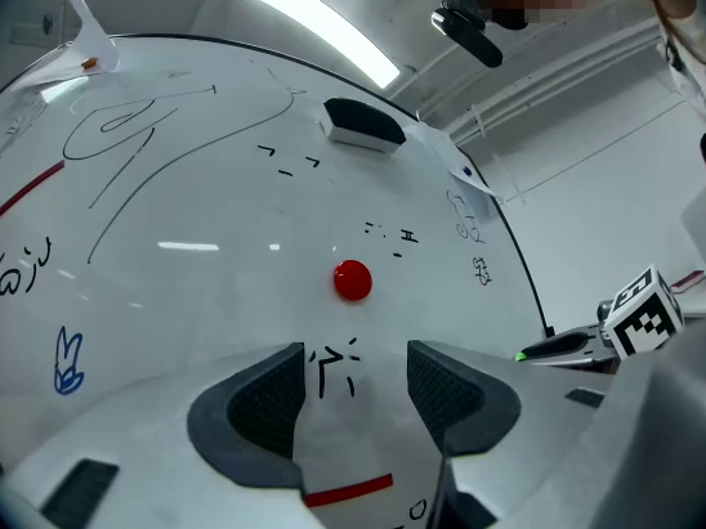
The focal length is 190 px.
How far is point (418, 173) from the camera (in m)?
0.29
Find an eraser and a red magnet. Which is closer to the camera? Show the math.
Eraser: pixel (351, 122), depth: about 20.3 cm
Red magnet: pixel (351, 276), depth: about 13.7 cm
Depths: 13.7 < 20.3
Answer: red magnet
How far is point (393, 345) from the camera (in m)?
0.14
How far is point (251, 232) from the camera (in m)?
0.12
